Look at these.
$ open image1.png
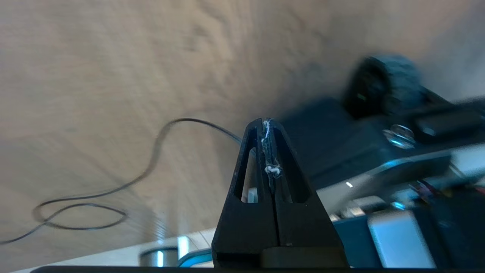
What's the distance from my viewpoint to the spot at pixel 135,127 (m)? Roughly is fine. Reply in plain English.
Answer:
The spot at pixel 135,127 is at a depth of 0.52 m.
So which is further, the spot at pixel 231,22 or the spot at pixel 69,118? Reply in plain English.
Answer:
Of the spot at pixel 231,22 and the spot at pixel 69,118, the more remote from the camera is the spot at pixel 69,118.
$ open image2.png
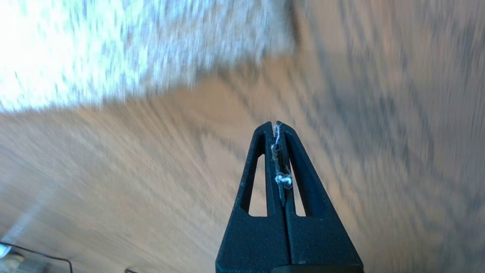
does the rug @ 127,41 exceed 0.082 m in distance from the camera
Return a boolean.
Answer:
true
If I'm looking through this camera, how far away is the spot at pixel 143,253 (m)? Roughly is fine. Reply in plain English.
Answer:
The spot at pixel 143,253 has a depth from the camera of 0.55 m.
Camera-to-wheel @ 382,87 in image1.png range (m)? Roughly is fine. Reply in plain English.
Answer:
The range from the camera to the wheel @ 382,87 in image1.png is 0.43 m.
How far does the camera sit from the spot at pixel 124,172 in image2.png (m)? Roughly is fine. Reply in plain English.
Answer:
The depth of the spot at pixel 124,172 in image2.png is 0.29 m.
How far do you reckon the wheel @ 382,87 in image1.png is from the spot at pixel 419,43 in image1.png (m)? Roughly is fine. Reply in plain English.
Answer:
The Euclidean distance from the wheel @ 382,87 in image1.png to the spot at pixel 419,43 in image1.png measures 0.16 m.
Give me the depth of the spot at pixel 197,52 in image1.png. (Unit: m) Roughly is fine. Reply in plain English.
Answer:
The camera is separated from the spot at pixel 197,52 in image1.png by 0.41 m.
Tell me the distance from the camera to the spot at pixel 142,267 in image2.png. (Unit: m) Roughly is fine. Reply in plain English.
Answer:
The spot at pixel 142,267 in image2.png appears at a camera distance of 0.67 m.
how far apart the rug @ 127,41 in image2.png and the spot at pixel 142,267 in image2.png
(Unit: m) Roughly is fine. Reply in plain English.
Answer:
Going straight from the rug @ 127,41 in image2.png to the spot at pixel 142,267 in image2.png covers 0.66 m.
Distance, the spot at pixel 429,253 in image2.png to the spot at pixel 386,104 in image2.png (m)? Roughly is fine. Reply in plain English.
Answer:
Straight-line distance, the spot at pixel 429,253 in image2.png to the spot at pixel 386,104 in image2.png: 0.23 m.
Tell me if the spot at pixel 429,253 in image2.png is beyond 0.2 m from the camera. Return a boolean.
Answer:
true
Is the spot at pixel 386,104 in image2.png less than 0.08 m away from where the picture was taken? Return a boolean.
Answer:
false
